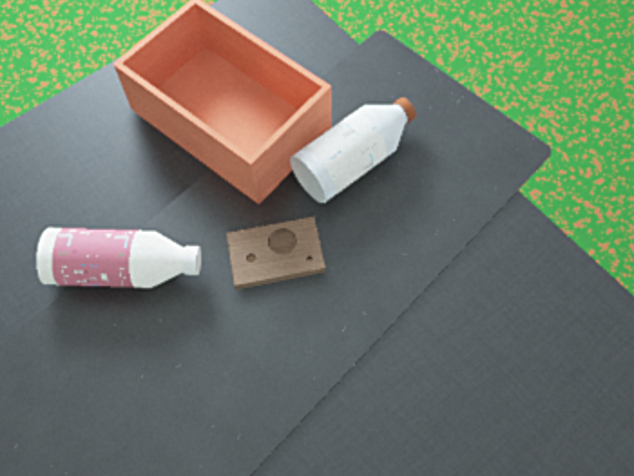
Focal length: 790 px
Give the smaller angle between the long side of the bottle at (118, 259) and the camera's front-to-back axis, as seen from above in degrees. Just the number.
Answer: 83
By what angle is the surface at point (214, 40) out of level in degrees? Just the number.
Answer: 89
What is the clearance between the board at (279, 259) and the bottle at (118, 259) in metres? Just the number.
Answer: 0.032
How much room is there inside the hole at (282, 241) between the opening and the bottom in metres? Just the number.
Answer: 0.010
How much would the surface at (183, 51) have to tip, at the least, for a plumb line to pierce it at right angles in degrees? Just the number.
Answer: 89
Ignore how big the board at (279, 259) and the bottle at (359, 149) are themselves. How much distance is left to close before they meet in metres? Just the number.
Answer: 0.019
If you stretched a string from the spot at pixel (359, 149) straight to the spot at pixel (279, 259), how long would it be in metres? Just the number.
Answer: 0.152
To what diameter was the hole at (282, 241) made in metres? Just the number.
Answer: 0.033
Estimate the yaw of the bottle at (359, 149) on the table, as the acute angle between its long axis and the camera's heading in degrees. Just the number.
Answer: 54
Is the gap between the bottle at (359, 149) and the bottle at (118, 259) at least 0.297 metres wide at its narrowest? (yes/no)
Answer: no
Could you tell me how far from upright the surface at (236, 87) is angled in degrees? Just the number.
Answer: 90
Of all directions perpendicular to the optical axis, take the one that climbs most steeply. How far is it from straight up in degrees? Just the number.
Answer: 64
